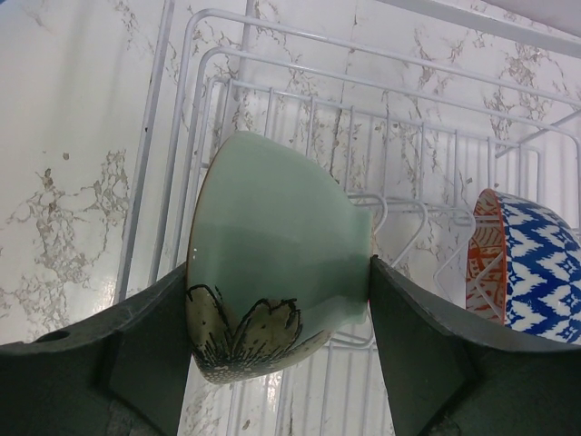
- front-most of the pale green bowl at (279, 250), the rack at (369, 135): The pale green bowl
